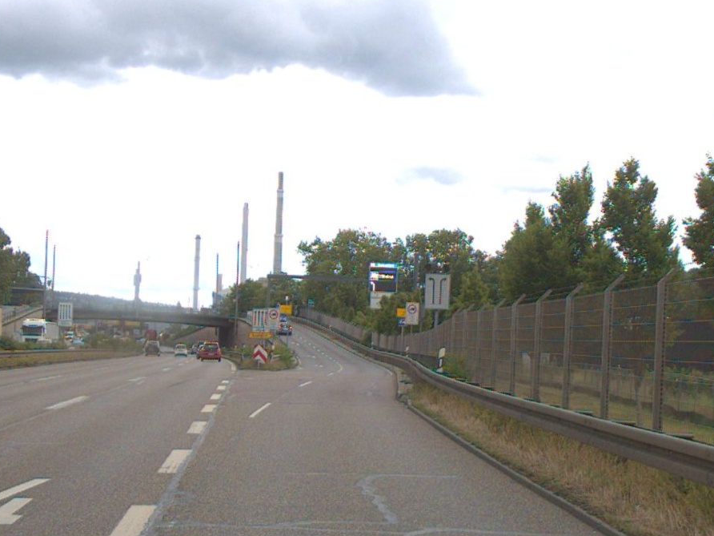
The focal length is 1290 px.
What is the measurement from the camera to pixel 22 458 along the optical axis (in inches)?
620

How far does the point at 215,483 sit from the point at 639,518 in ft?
15.6

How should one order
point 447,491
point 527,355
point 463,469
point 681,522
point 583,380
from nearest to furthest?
1. point 681,522
2. point 447,491
3. point 463,469
4. point 583,380
5. point 527,355

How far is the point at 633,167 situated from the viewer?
27326 mm

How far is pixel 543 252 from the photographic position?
34.9 meters

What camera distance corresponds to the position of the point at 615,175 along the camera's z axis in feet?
89.7

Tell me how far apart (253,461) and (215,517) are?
5.29m

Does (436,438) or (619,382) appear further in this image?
(436,438)

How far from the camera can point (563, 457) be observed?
49.2ft

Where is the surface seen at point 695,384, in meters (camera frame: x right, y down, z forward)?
(3.50, 1.16, 13.48)

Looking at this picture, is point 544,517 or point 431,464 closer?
point 544,517

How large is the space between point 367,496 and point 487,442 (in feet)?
19.5

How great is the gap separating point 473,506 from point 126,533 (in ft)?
11.4

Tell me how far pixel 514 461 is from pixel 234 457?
11.6 ft

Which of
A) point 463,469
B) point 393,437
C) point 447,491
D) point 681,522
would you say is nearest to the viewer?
point 681,522

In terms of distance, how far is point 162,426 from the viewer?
2216 centimetres

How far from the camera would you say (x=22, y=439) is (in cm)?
1890

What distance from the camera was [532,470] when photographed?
14.3 meters

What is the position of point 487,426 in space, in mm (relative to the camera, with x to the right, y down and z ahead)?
(2111, 2440, 20866)

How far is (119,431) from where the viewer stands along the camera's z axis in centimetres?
2090

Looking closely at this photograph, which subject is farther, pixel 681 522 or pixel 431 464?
pixel 431 464

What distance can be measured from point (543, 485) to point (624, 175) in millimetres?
14993

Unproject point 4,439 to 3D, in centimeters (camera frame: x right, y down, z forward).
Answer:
(-523, 242, 1889)
